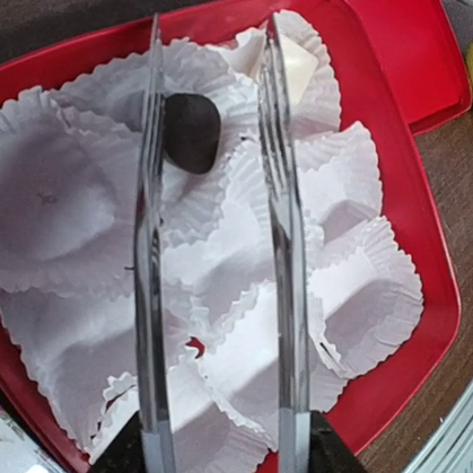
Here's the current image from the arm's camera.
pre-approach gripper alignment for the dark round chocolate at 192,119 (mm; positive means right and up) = (-14, 67)
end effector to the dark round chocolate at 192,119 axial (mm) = 91
